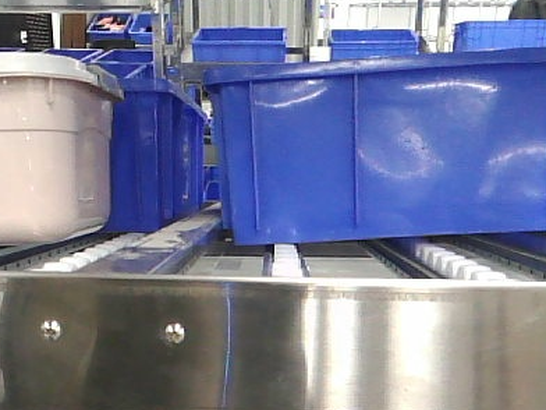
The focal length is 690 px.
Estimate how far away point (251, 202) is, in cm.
66.9
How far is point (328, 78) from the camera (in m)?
0.628
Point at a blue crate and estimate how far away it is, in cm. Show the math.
Location: (470, 141)
Edge pixels: (447, 55), (455, 233)
Size in the image = sqrt((455 - 447)**2 + (233 - 55)**2) = 178 px
Real size ~ 16.3 cm
Distance = focal length * real size / size in the image = 690 * 16.3 / 178 = 63.2 cm
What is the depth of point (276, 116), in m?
0.642
